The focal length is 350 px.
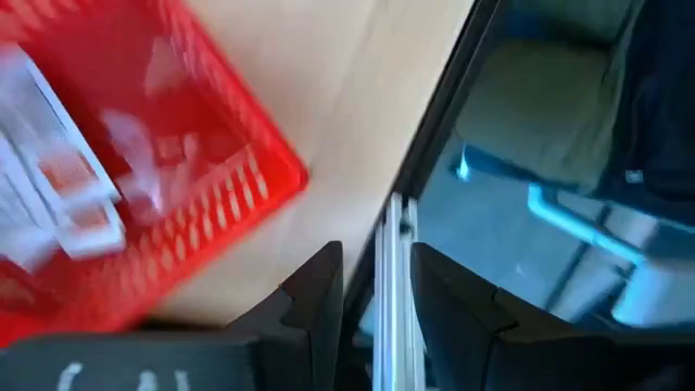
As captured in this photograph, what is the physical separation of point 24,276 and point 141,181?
0.07 m

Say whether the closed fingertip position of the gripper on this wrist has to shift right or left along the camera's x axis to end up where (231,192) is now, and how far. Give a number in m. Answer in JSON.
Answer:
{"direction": "left", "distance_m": 0.064}

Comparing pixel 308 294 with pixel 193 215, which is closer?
pixel 308 294

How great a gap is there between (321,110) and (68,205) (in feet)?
0.41

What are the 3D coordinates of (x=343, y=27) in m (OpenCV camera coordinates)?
(-0.003, -0.086, 0.175)

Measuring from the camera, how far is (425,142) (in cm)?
21.0

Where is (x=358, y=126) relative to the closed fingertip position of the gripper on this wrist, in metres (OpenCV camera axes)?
(-0.005, -0.059, 0.086)

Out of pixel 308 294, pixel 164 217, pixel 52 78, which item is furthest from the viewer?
pixel 164 217

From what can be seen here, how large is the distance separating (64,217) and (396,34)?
0.18 m

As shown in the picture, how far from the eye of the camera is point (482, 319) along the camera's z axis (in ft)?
0.21

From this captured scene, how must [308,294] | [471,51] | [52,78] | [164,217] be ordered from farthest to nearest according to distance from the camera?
[471,51], [164,217], [52,78], [308,294]

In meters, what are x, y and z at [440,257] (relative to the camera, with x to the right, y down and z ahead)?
(0.024, 0.015, 0.092)

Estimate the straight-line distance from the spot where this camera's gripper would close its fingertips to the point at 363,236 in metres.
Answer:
0.11

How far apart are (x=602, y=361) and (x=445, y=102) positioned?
0.18 metres

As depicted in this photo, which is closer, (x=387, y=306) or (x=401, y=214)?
(x=387, y=306)

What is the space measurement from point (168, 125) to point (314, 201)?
0.08 meters

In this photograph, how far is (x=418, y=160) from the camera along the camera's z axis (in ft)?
0.70

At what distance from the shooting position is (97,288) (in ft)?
0.54

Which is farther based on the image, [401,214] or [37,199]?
[401,214]

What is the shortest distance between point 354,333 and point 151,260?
12.4cm

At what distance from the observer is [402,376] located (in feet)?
0.57

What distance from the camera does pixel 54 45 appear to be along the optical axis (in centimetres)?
14.3

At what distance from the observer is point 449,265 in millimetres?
87

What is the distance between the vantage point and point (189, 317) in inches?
8.08

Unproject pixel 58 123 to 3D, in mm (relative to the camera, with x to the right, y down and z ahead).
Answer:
(-117, -31, 140)

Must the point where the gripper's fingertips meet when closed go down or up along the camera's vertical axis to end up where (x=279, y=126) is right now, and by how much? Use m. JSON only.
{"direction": "up", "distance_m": 0.057}

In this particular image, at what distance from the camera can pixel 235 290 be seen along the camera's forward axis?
0.683 feet
